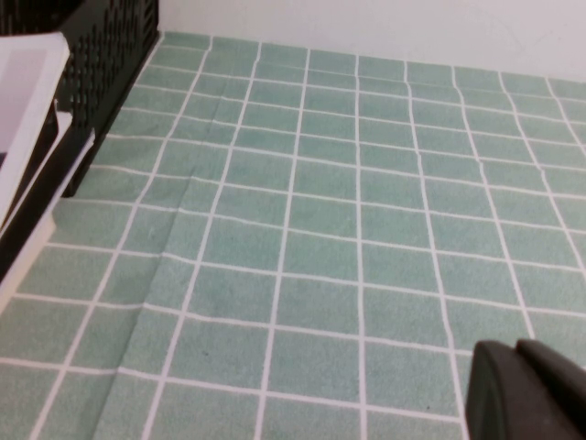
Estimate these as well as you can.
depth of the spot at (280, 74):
49.3 cm
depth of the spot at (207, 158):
39.2 cm
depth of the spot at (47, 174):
28.0 cm
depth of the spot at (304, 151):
41.2 cm
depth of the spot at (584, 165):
44.1 cm
